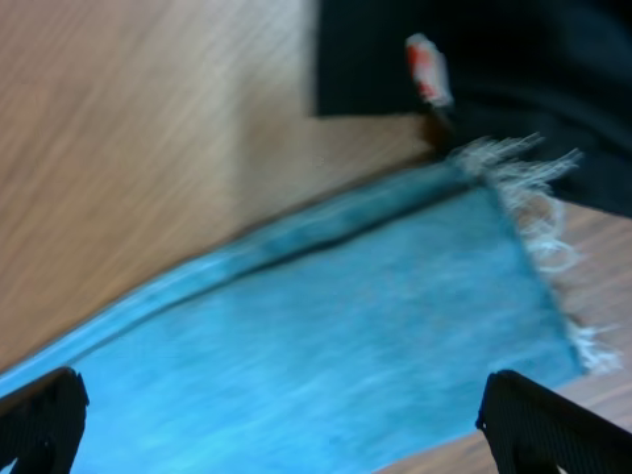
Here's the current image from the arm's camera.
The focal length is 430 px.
the surface at (58, 105) distance to camera	6.9 in
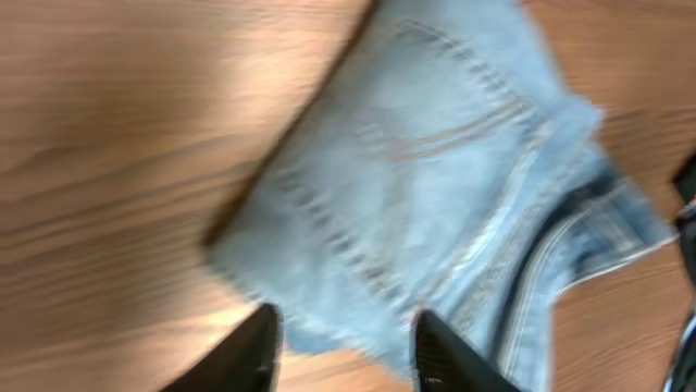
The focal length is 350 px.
the surface at (16, 299) distance to camera	7.8 in
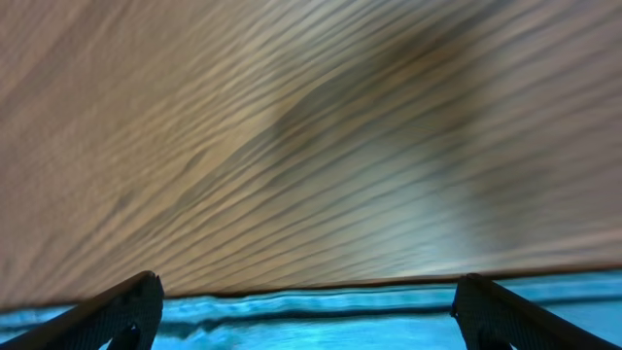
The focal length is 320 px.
the surface at (85, 292) distance to camera	11.2 in
